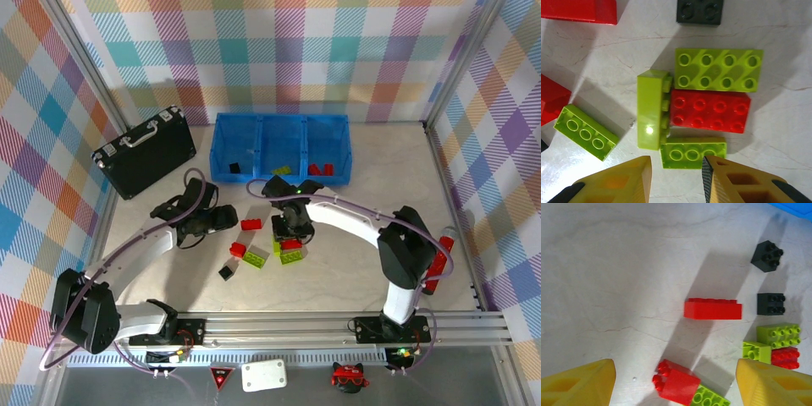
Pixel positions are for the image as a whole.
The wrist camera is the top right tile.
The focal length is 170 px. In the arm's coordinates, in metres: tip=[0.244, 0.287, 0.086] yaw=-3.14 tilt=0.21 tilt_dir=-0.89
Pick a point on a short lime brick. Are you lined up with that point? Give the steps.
Short lime brick: pixel (693, 152)
Going straight down, the gripper lands at: (684, 126)
Error right in the picture ≈ 0.008 m
Error up in the picture ≈ -0.035 m
Picture right, in the arm's axes = (cos(yaw), sin(yaw)) = (cos(-3.14), sin(-3.14)) = (-1.000, -0.002)
Picture up, in the arm's axes = (-sin(yaw), cos(yaw)) = (0.002, -1.000)
Move = error right · picture right + error up · picture up = 0.008 · (-1.000, -0.002) + (-0.035) · (0.002, -1.000) = (-0.008, 0.035) m
Target = tip + move = (0.244, 0.287) + (-0.008, 0.035) = (0.236, 0.322) m
Distance to move = √((-0.008)² + 0.035²) = 0.036 m
Lined up (within 0.02 m)? 0.036 ≥ 0.02, so no
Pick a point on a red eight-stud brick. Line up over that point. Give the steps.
Red eight-stud brick: pixel (710, 111)
Going straight down, the gripper lands at: (684, 126)
Error right in the picture ≈ 0.021 m
Error up in the picture ≈ 0.015 m
Picture right, in the arm's axes = (cos(yaw), sin(yaw)) = (cos(-3.14), sin(-3.14)) = (-1.000, -0.002)
Picture up, in the arm's axes = (-sin(yaw), cos(yaw)) = (0.002, -1.000)
Move = error right · picture right + error up · picture up = 0.021 · (-1.000, -0.002) + 0.015 · (0.002, -1.000) = (-0.021, -0.015) m
Target = tip + move = (0.244, 0.287) + (-0.021, -0.015) = (0.223, 0.272) m
Distance to move = √((-0.021)² + (-0.015)²) = 0.026 m
Lined up already (within 0.02 m)? 0.026 ≥ 0.02, so no
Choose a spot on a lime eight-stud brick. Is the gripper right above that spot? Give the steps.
Lime eight-stud brick: pixel (718, 69)
Going straight down, the gripper lands at: (684, 126)
Error right in the picture ≈ 0.025 m
Error up in the picture ≈ 0.048 m
Picture right, in the arm's axes = (cos(yaw), sin(yaw)) = (cos(-3.14), sin(-3.14)) = (-1.000, -0.002)
Picture up, in the arm's axes = (-sin(yaw), cos(yaw)) = (0.002, -1.000)
Move = error right · picture right + error up · picture up = 0.025 · (-1.000, -0.002) + 0.048 · (0.002, -1.000) = (-0.025, -0.048) m
Target = tip + move = (0.244, 0.287) + (-0.025, -0.048) = (0.219, 0.239) m
Distance to move = √((-0.025)² + (-0.048)²) = 0.054 m
Lined up (within 0.02 m)? 0.054 ≥ 0.02, so no
